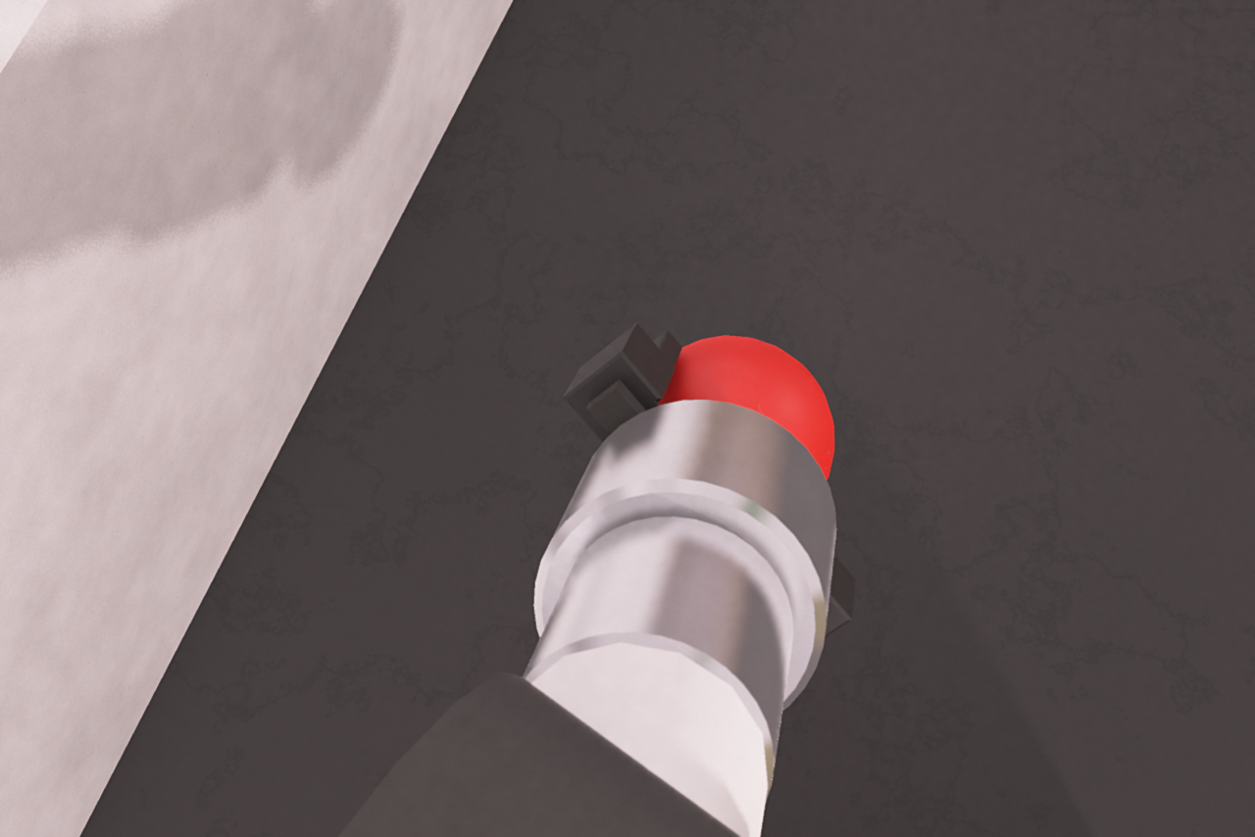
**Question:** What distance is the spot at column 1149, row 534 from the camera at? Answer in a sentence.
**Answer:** Its depth is about 847 mm.

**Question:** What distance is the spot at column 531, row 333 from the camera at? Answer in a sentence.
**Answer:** Its depth is about 896 mm.

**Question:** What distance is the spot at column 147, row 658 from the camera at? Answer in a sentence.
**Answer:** Its depth is about 800 mm.

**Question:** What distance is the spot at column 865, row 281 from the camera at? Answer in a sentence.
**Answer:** Its depth is about 905 mm.

